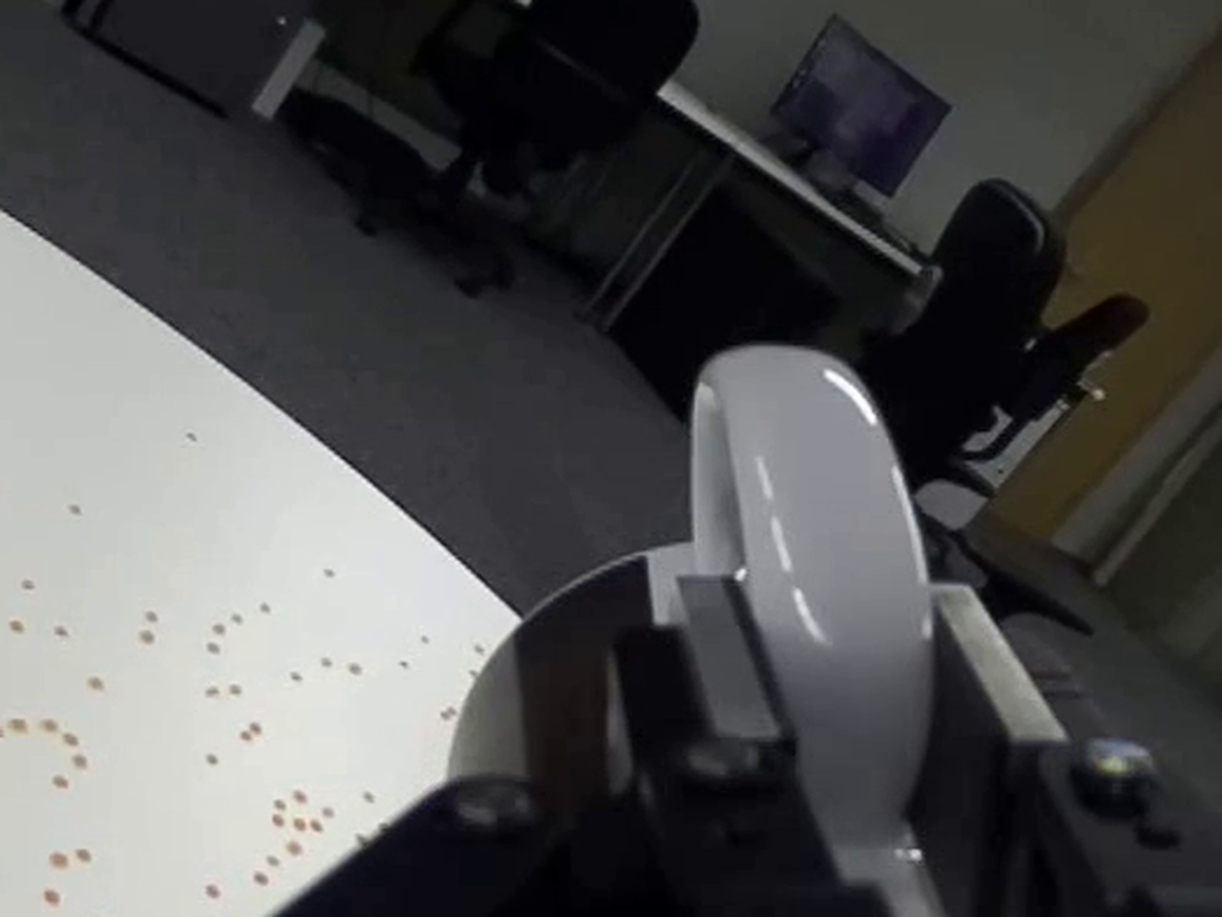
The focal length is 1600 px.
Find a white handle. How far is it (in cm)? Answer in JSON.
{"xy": [819, 565], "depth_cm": 15.5}
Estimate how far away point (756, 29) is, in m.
5.033
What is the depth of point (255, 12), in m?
4.184
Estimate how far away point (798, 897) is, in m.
0.101
